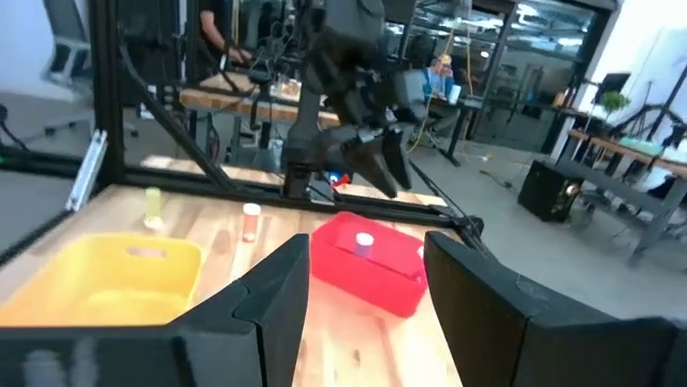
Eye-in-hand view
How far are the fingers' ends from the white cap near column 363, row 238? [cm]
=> My estimate: 45.0 cm.
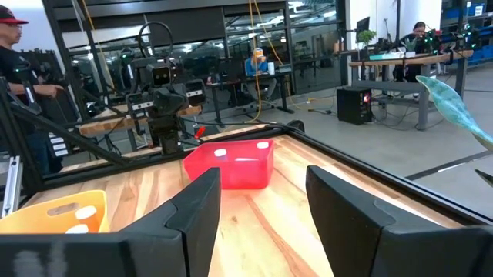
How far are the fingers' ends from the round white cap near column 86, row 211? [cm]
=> My estimate: 39.5 cm.
